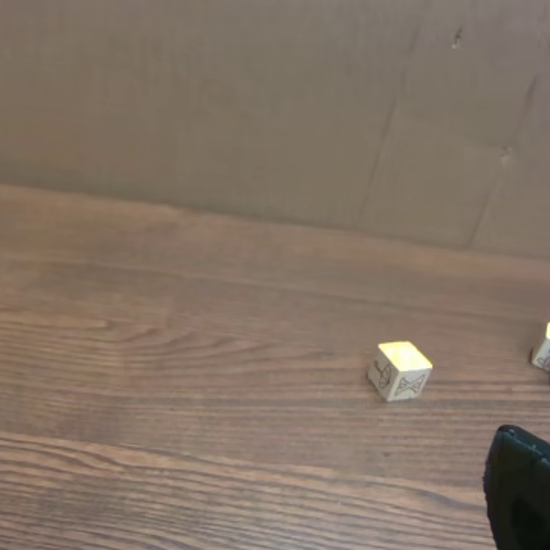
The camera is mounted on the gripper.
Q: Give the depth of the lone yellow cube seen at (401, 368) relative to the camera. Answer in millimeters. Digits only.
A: 349
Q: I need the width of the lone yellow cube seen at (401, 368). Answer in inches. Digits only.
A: 1.5
